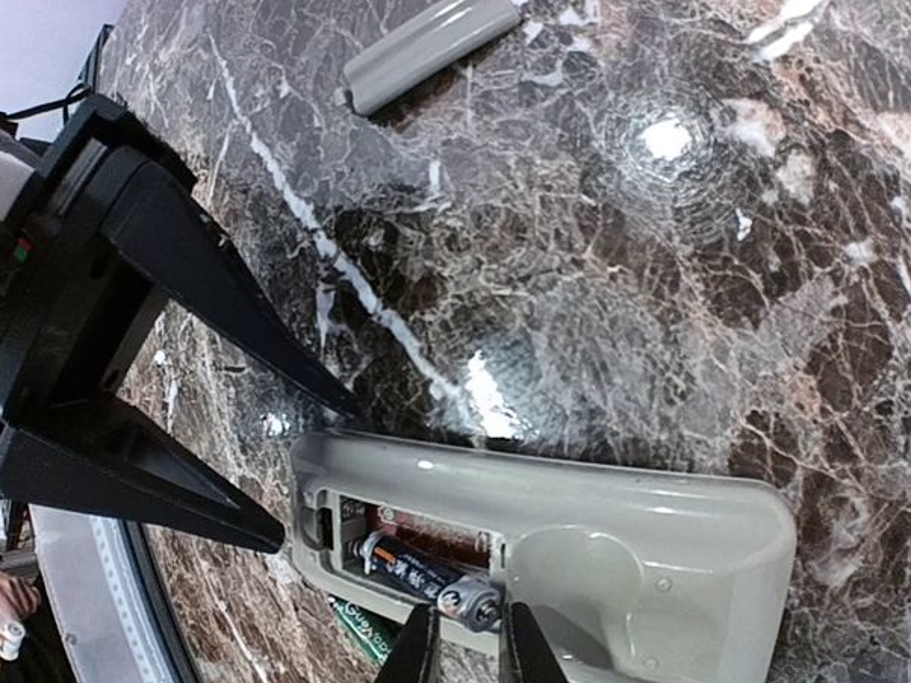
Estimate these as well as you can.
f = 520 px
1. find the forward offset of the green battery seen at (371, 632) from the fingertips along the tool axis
about 0.030 m
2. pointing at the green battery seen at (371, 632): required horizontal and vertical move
left by 0.030 m, then down by 0.047 m
